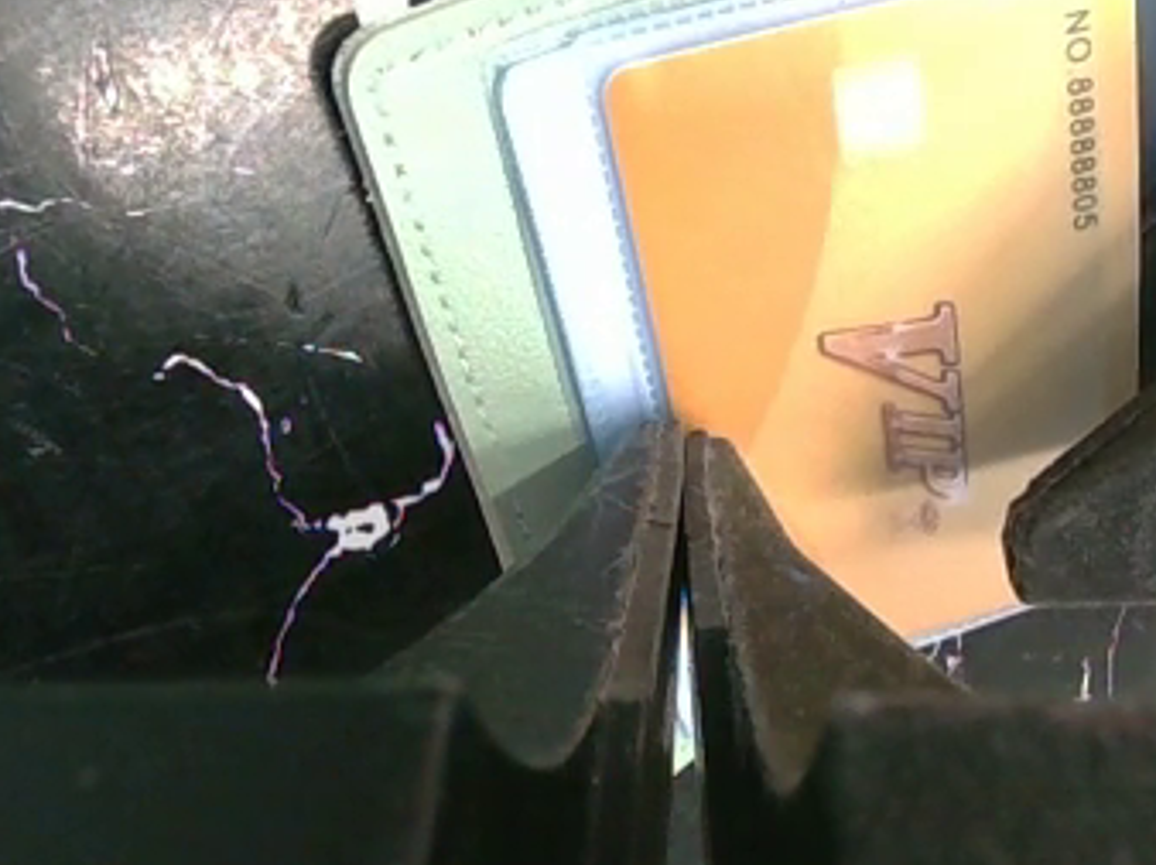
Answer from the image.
Any idea how wide the tan-orange credit card is? 5.4 cm.
I want to know how far the tan-orange credit card is from the camera. 13.9 cm.
